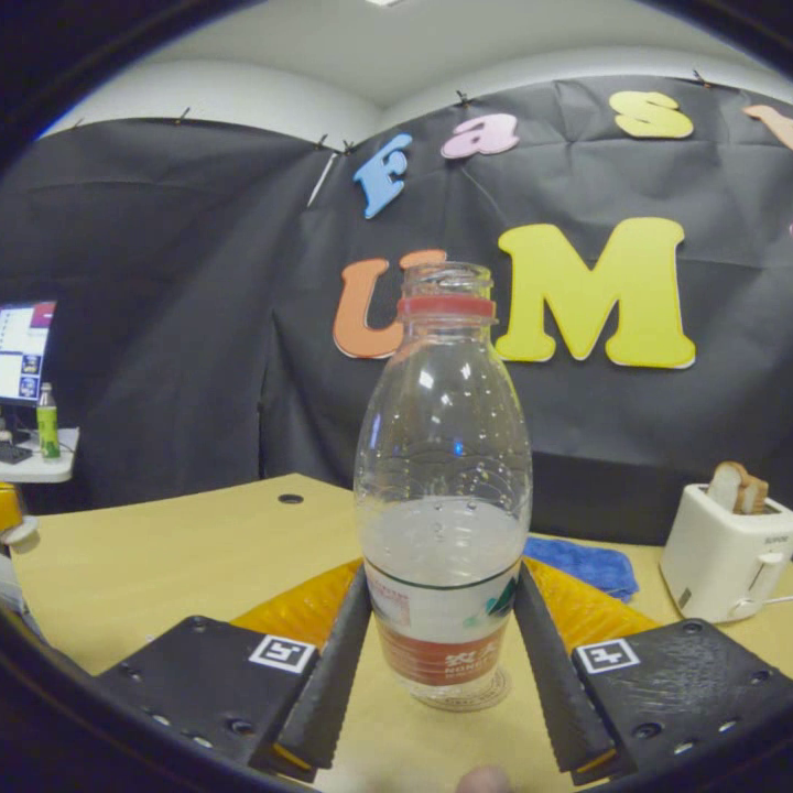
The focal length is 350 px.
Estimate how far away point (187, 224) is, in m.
0.77
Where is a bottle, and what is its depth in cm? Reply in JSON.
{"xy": [442, 475], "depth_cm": 9.5}
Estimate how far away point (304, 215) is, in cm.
113.1
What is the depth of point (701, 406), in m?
0.45
